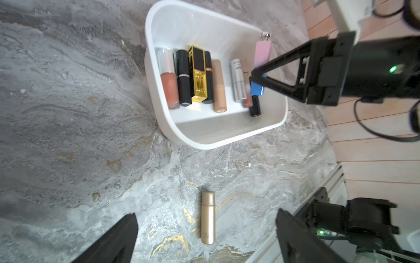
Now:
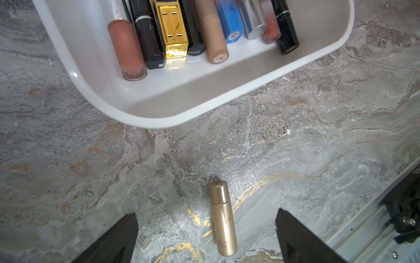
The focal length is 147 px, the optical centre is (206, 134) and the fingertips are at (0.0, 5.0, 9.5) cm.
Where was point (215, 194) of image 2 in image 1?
[206, 198]
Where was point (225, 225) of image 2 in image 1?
[210, 222]
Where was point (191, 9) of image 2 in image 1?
[209, 78]
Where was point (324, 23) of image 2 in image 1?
[274, 108]
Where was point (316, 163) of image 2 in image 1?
[262, 188]
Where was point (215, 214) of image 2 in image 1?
[204, 213]
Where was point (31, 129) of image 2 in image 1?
[83, 126]
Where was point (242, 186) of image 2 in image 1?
[220, 197]
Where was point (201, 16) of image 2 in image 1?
[214, 83]
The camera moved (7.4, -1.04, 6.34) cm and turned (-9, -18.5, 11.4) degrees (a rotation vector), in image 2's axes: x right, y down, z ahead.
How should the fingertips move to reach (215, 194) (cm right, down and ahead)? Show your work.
Match in image 1: (206, 198)
Lens distortion: small
Without the rotation = (206, 198) rotated by (9, 18.5, -11.4) degrees = (264, 169)
Shift in x = 264 − 215 = 49 px
Pixels from centre = 264 − 206 = 58 px
Depth = (focal length × move right − pixels from centre × move ahead) ÷ shift = (147 × 7.4 − 58 × 6.34) ÷ 49 = (1087.8 − 367.72) ÷ 49 = 720.08 ÷ 49 = 14.7 cm
Right of the camera ≈ 0.9 cm
Down from the camera ≈ 5.6 cm
From the fingertips = (right, down, depth) − fingertips = (0.9, 5.6, 14.7) − (0.0, 5.0, 9.5) = (0.9, 0.6, 5.2) cm
Would closing now pinch that exact spot? no
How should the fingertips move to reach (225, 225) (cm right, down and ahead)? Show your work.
Match in image 1: (210, 222)
Lens distortion: small
Without the rotation = (210, 222) rotated by (9, 18.5, -11.4) degrees = (273, 191)
Shift in x = 273 − 225 = 48 px
Pixels from centre = 273 − 206 = 67 px
Depth = (focal length × move right − pixels from centre × move ahead) ÷ shift = (147 × 7.4 − 67 × 6.34) ÷ 48 = (1087.8 − 424.78) ÷ 48 = 663.02 ÷ 48 = 13.8 cm
Right of the camera ≈ 1.8 cm
Down from the camera ≈ 8.0 cm
From the fingertips = (right, down, depth) − fingertips = (1.8, 8.0, 13.8) − (0.0, 5.0, 9.5) = (1.8, 3.0, 4.3) cm
Would closing now pinch that exact spot? no
